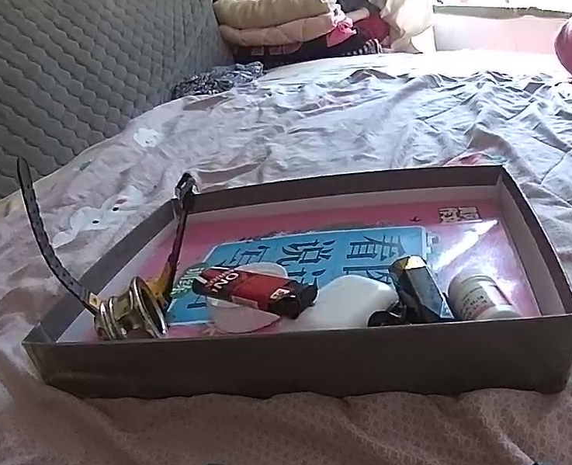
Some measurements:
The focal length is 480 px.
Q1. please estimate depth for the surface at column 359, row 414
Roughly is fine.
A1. 19 centimetres.

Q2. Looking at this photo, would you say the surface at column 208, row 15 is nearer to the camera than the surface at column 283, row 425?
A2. No.

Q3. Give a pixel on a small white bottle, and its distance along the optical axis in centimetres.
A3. column 482, row 298, 20 centimetres

